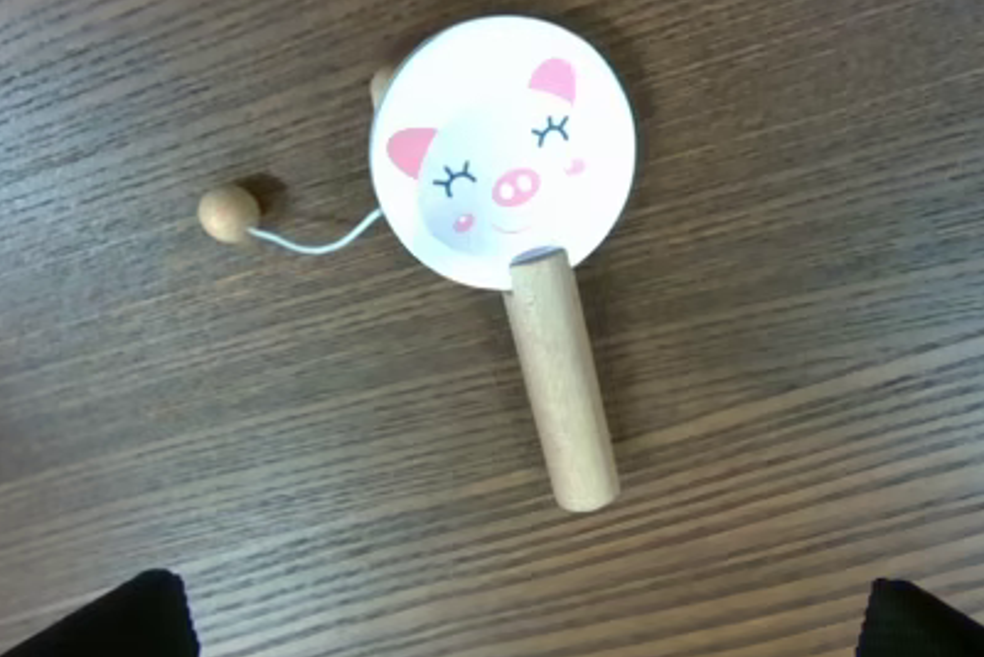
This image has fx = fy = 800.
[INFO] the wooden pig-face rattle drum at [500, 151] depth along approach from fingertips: 75 mm
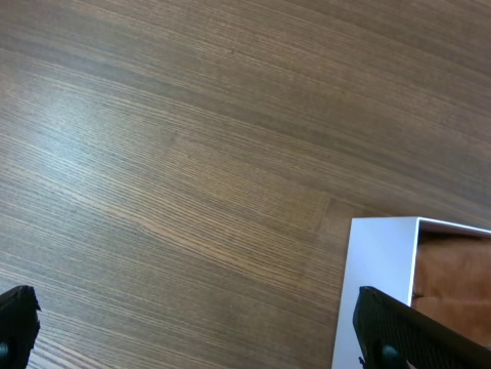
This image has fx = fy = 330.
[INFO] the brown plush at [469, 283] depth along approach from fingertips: 118 mm
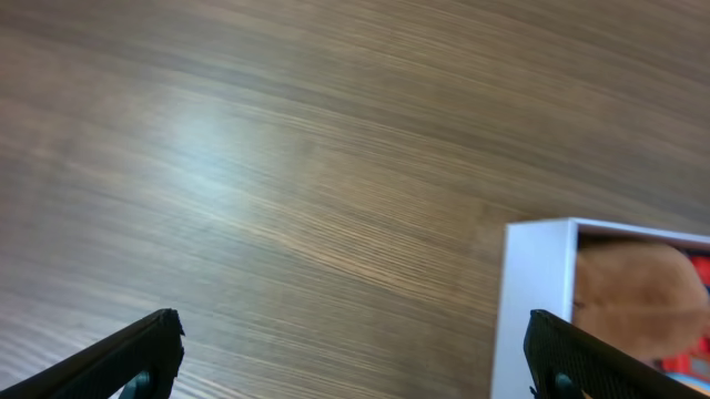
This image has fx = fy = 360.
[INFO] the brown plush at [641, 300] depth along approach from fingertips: 119 mm
